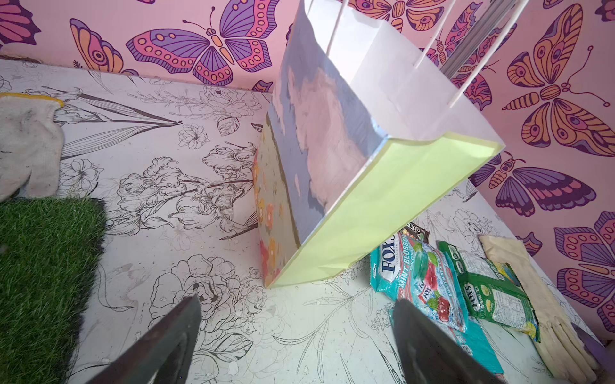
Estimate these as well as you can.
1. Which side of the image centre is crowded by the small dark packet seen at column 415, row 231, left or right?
right
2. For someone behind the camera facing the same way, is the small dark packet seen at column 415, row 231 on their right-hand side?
yes
